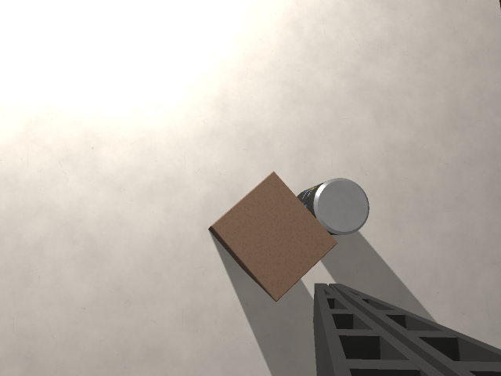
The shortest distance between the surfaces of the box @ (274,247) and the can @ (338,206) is 3.9 centimetres.
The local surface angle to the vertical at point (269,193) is 90 degrees.
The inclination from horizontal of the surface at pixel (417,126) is 0 degrees.
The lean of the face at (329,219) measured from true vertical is 90 degrees.
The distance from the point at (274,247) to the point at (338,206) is 17.4 centimetres.
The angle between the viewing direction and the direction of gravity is 12 degrees.
